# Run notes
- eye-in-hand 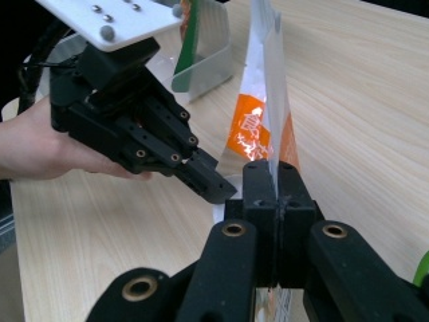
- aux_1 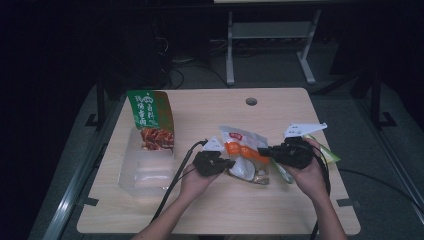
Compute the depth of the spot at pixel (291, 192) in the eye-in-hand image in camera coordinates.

3.2 inches

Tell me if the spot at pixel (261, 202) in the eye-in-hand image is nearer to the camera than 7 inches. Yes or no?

yes

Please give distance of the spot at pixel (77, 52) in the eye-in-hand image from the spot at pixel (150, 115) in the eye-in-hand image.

10.3 inches

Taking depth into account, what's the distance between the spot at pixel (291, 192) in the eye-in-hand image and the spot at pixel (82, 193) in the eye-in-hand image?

12.0 inches

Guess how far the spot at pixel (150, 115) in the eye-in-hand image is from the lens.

8.8 inches

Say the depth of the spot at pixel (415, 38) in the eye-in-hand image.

15.0 inches

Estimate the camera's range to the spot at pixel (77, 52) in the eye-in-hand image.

16.2 inches

